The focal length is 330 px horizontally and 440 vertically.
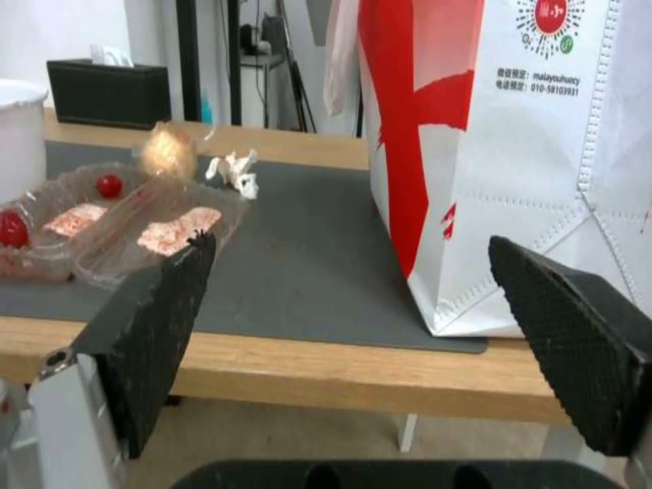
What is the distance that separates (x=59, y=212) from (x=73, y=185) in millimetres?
42

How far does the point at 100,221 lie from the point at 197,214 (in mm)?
103

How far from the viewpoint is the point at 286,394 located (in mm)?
274

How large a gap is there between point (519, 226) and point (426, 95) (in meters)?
0.110

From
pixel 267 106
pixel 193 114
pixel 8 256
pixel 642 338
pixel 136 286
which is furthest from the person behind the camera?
pixel 267 106

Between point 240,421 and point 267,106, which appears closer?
point 240,421

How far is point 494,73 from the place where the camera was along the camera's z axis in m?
0.231

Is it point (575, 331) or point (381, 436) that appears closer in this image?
point (575, 331)

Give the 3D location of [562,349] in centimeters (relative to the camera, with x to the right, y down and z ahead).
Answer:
(6.4, 2.2, 8.9)

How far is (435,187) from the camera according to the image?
0.871 ft

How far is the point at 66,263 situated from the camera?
0.306 meters

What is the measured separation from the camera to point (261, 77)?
184.3cm

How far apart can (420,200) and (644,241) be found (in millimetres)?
183

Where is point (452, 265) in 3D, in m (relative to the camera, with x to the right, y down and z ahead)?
(0.107, 0.015, 0.279)

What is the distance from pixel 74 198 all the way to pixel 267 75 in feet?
5.454

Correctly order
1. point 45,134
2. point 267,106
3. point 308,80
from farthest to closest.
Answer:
point 308,80 → point 267,106 → point 45,134

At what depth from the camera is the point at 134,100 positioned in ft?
2.324

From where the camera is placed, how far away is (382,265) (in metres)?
0.384

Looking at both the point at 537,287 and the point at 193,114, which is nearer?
the point at 537,287

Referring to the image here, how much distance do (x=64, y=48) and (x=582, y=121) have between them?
1.024 metres

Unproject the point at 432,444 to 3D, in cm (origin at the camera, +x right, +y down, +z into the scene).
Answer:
(36.5, 52.2, 112.1)

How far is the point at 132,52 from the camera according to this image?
2.654 ft

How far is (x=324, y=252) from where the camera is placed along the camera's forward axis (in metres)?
0.394
